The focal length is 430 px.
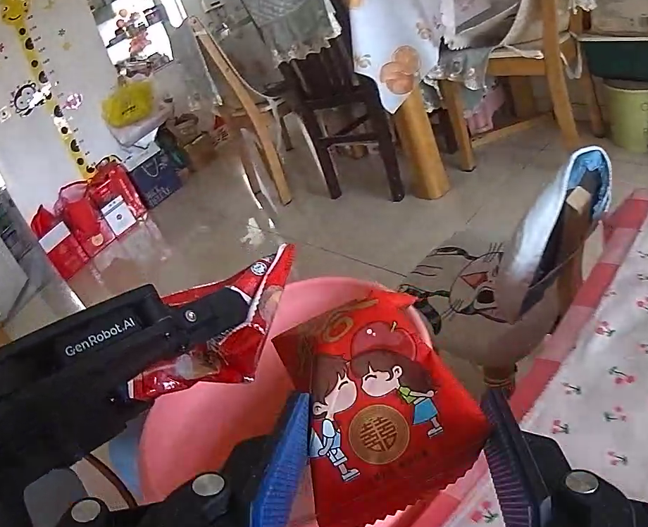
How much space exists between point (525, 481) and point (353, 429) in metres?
0.048

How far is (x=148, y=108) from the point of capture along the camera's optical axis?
2.798m

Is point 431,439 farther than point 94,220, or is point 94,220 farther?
point 94,220

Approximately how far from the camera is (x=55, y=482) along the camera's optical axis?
0.114 metres

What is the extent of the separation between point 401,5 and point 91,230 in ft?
7.618

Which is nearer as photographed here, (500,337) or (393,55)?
(500,337)

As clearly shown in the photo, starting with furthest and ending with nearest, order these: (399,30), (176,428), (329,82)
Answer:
(329,82)
(399,30)
(176,428)

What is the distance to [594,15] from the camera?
1.077 metres

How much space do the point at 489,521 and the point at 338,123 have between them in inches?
67.09

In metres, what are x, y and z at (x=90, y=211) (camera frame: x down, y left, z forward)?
(-0.353, 1.527, 2.513)

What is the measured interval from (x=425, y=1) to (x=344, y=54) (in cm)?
28.0

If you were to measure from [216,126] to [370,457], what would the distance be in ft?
11.899

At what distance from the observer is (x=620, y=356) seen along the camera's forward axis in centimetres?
22.8

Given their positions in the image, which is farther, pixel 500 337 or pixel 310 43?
pixel 310 43

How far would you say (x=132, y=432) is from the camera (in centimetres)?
36.8

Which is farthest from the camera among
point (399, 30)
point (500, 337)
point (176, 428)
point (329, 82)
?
point (329, 82)

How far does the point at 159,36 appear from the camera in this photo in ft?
11.503

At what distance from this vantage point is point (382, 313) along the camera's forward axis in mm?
124

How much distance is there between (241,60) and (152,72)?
1673mm

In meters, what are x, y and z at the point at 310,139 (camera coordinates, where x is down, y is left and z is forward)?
(-0.469, 0.059, 1.613)

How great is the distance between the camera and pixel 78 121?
2623mm

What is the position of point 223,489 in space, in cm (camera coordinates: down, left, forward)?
(4.3, 2.1, 7.5)

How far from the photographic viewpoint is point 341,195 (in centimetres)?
172.3
